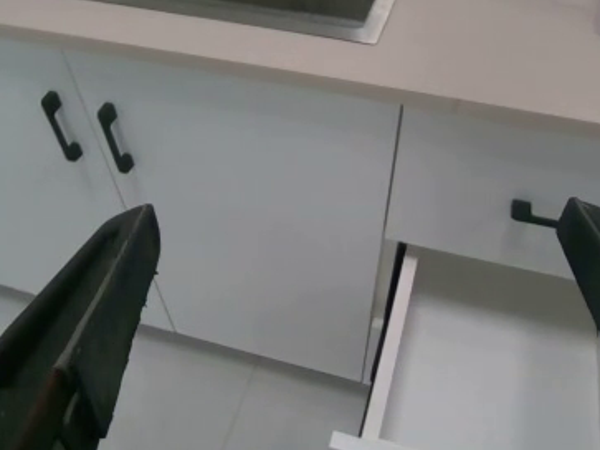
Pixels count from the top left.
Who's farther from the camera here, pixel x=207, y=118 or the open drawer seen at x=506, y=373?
open drawer seen at x=506, y=373
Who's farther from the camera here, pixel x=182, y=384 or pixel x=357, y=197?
pixel x=182, y=384
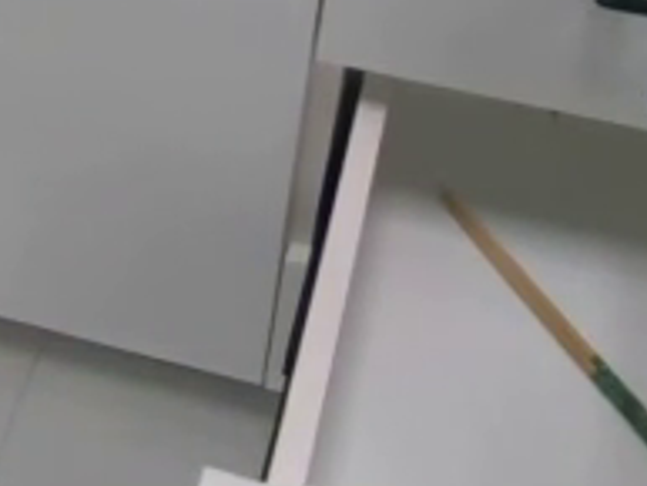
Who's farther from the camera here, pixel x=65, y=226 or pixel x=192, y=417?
pixel x=192, y=417
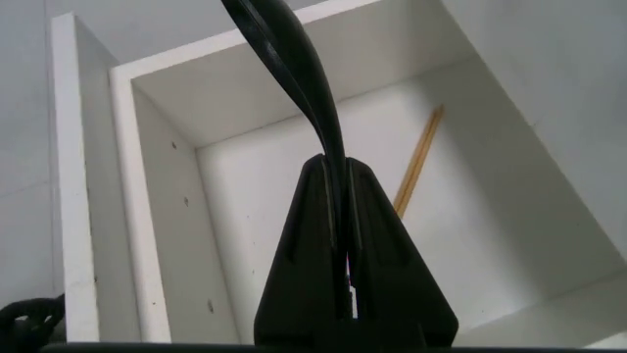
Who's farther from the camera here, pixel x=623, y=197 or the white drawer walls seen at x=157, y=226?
white drawer walls seen at x=157, y=226
